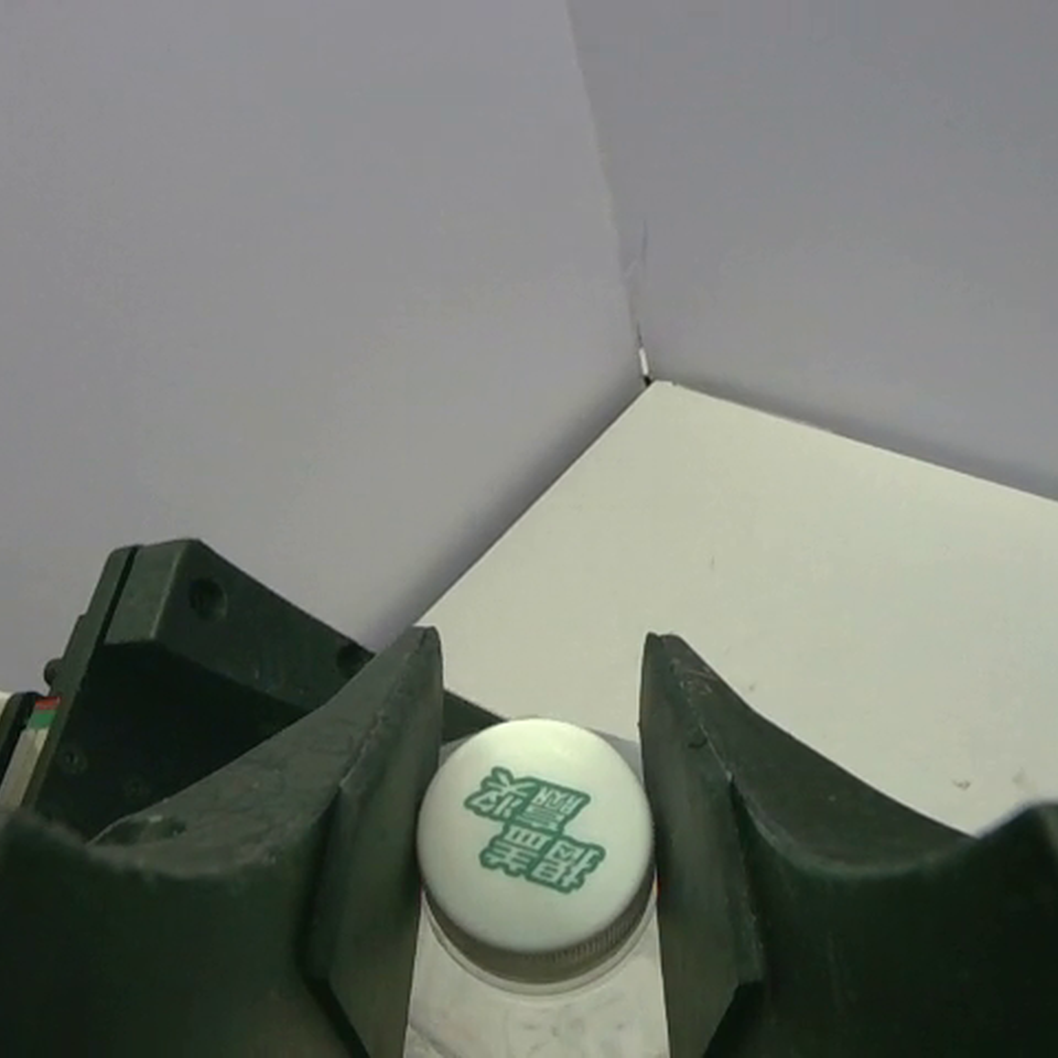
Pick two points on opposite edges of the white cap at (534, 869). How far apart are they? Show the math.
Actual size ≈ 2.9 cm
Edges: (534, 719), (534, 979)
Size in the image = 979 − 719 = 260 px
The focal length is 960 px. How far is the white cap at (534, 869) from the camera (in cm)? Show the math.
Depth = focal length × actual size ÷ size in the image = 960 × 2.9 ÷ 260 = 10.7 cm
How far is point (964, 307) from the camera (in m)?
0.720
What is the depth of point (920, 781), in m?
0.643
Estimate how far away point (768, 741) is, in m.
0.098
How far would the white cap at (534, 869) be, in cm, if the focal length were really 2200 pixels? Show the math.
Depth = focal length × actual size ÷ size in the image = 2200 × 2.9 ÷ 260 = 24.5 cm
